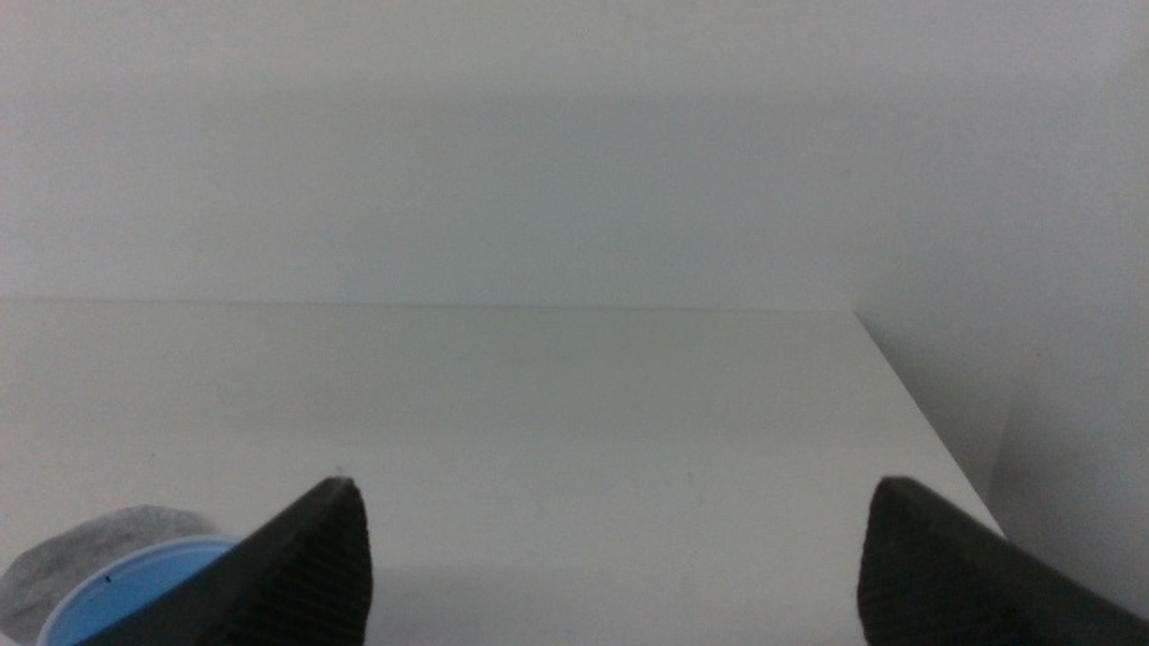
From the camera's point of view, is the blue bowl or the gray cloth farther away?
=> the gray cloth
